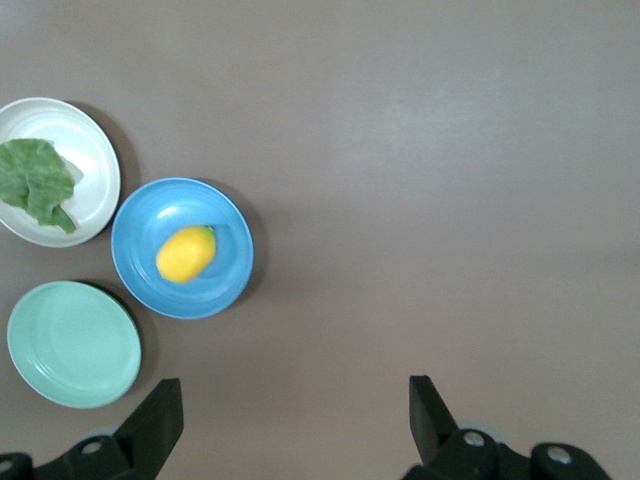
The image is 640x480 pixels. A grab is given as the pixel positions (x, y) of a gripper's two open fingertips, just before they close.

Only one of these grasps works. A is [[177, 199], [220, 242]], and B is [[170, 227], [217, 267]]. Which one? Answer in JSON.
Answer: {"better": "B", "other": "slips"}

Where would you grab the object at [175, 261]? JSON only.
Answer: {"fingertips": [[167, 232], [211, 272]]}

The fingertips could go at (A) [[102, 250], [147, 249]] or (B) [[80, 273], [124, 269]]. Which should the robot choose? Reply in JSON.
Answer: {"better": "A", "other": "finger_hits_object"}

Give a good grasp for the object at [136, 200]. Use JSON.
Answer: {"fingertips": [[105, 250], [146, 255]]}

